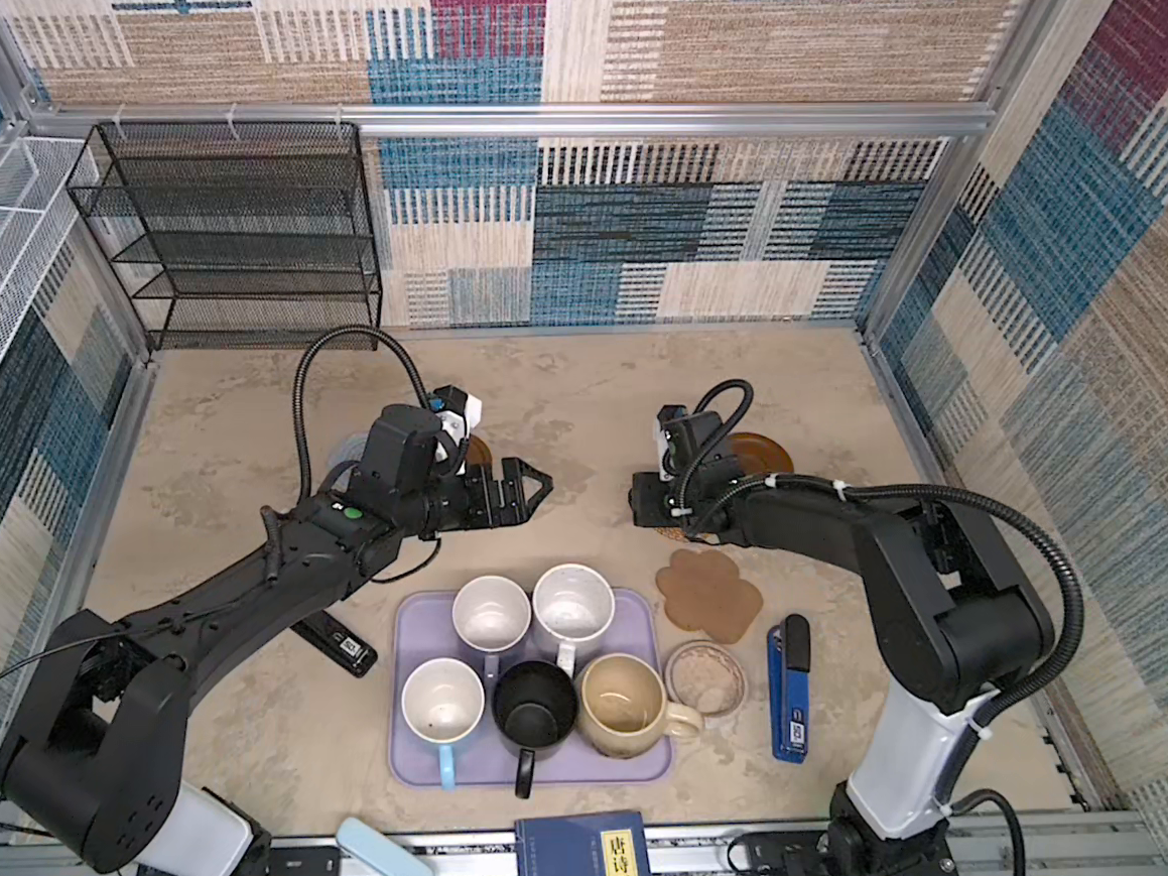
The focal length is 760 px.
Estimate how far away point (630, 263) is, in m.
1.179
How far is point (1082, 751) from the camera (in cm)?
86.0
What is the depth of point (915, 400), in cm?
116.8
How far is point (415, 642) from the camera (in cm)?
90.7
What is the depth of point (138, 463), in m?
1.085
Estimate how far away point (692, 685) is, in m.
0.873
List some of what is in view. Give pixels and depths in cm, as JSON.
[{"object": "white mug blue handle", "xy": [442, 700], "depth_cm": 84.9}, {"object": "white mug purple outside", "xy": [492, 615], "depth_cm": 90.0}, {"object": "white ceramic mug", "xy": [574, 606], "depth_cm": 91.1}, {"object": "brown flower-shaped coaster", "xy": [704, 592], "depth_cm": 93.4}, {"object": "beige ceramic mug", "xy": [624, 711], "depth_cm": 84.5}, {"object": "black wire shelf rack", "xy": [223, 233], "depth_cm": 111.3}]
